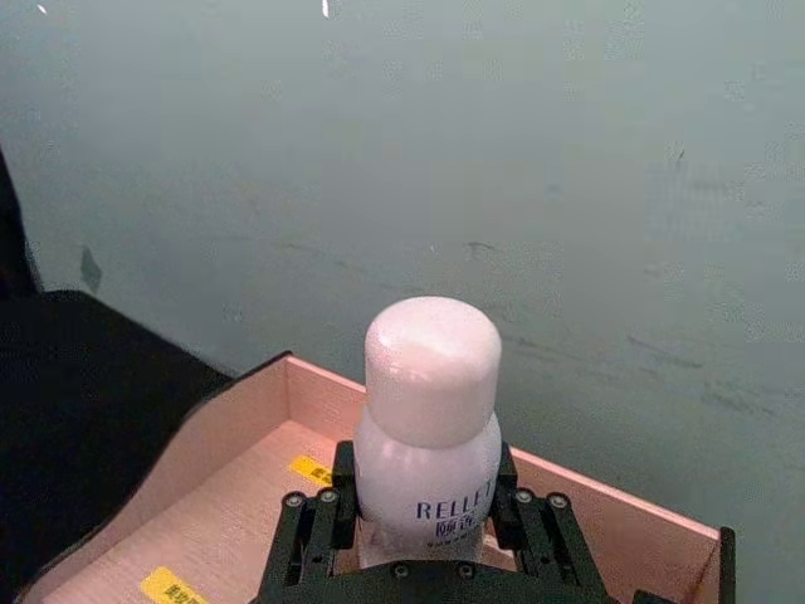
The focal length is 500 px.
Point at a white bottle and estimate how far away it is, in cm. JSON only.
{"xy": [429, 430], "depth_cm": 11.7}
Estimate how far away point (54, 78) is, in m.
0.59
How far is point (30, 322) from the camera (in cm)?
65.8
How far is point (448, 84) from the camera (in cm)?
30.1
